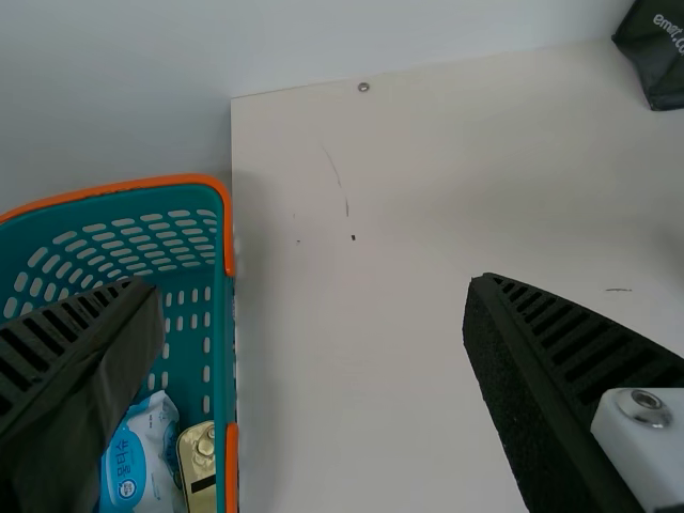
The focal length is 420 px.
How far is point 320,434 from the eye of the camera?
362 millimetres

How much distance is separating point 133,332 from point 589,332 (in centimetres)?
9.9

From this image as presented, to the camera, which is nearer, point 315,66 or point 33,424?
point 33,424

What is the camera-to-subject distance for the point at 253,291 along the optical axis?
0.422m

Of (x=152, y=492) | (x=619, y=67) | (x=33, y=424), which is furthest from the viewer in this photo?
(x=619, y=67)

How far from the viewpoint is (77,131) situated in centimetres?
53.8

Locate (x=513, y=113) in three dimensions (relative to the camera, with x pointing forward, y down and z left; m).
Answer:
(0.480, -0.158, -0.199)

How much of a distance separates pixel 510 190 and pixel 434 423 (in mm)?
249

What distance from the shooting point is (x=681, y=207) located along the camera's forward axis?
41.4 cm

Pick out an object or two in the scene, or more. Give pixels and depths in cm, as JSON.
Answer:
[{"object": "blue-and-white pack", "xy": [140, 455], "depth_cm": 44.1}, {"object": "gold can", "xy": [198, 466], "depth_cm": 44.2}]

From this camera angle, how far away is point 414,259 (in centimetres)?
41.9

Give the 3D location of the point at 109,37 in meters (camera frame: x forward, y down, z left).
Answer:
(0.435, -0.223, 0.245)

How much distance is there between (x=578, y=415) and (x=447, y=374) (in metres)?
0.319

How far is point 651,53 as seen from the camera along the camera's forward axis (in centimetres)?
45.6

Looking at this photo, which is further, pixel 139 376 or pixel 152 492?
pixel 152 492

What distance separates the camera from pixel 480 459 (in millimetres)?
342

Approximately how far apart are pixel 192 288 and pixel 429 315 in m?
0.343

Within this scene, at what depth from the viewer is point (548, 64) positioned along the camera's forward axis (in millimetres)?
504
